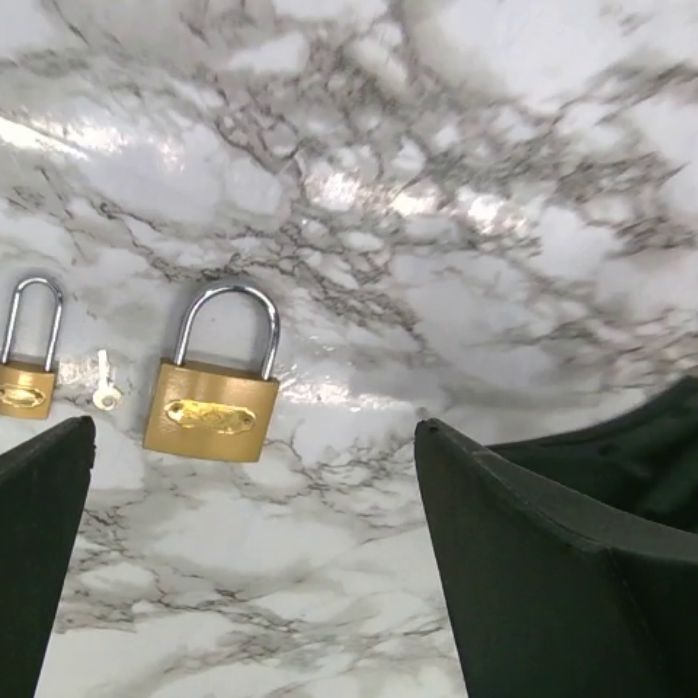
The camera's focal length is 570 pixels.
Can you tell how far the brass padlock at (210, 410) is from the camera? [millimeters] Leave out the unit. 307
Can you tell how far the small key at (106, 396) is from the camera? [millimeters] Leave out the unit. 309
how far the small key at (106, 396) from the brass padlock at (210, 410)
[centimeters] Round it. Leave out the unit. 6
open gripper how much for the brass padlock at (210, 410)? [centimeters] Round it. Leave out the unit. 6
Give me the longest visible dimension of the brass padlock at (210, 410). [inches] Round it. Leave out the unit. 4
